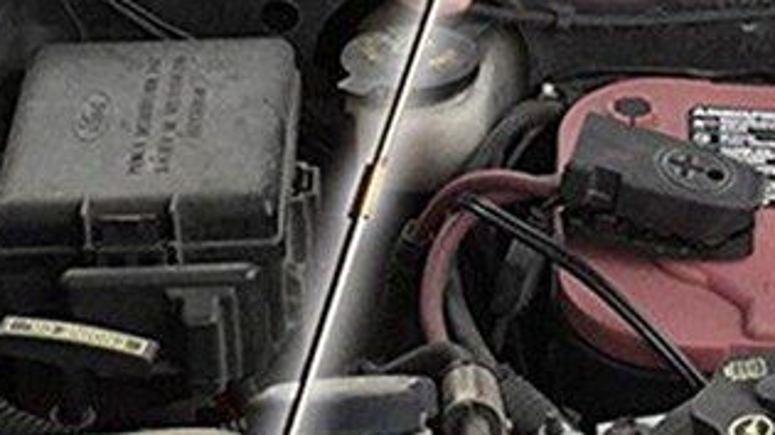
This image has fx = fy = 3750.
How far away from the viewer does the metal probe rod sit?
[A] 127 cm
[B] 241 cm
A
